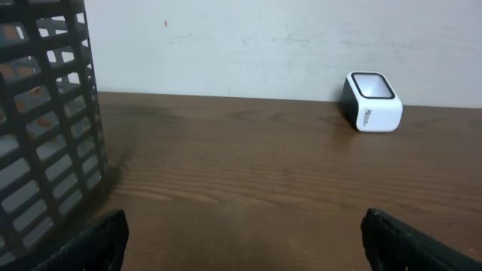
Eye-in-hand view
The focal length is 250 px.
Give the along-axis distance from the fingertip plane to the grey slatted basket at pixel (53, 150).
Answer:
About 0.114m
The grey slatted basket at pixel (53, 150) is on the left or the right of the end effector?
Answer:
Left
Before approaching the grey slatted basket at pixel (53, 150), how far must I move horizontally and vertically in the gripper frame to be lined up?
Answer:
Left: 0.166m, down: 0.033m
